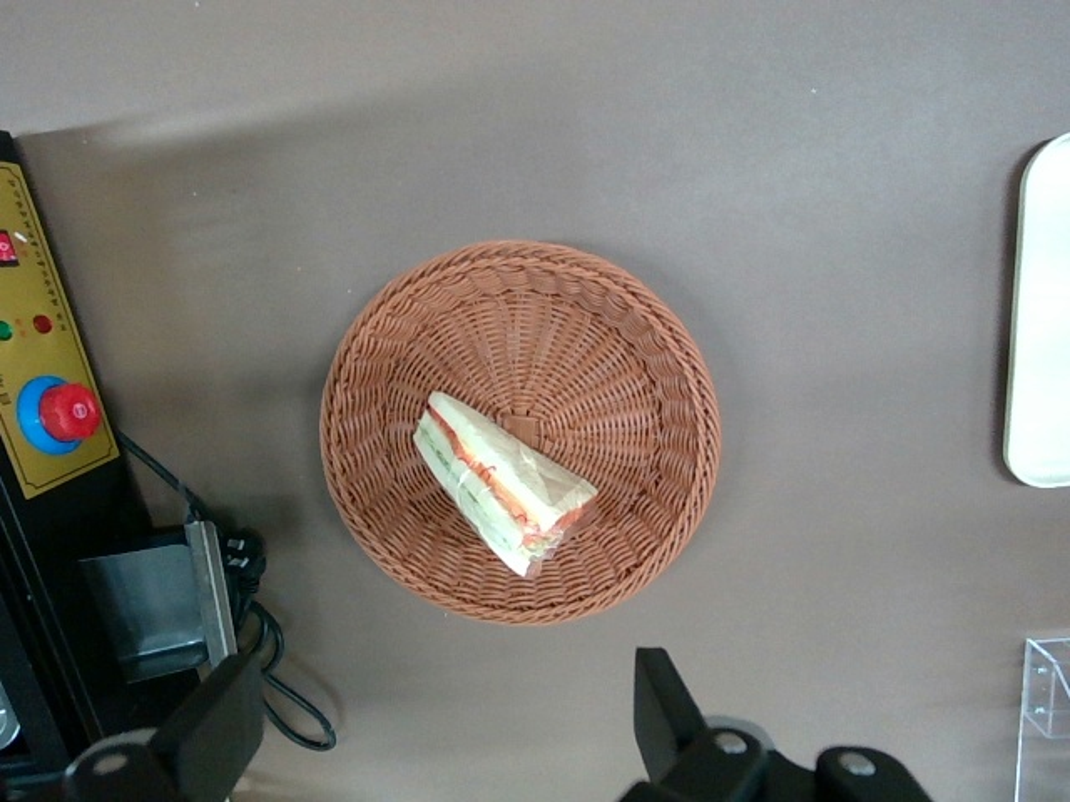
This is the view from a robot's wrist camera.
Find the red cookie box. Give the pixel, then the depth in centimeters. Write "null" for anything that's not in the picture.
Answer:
null
